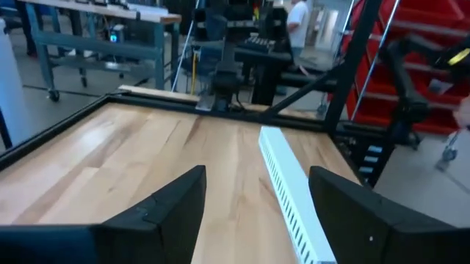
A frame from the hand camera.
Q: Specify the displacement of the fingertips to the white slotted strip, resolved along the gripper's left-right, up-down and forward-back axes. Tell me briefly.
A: Looks like 91 mm right, 188 mm down and 308 mm forward.
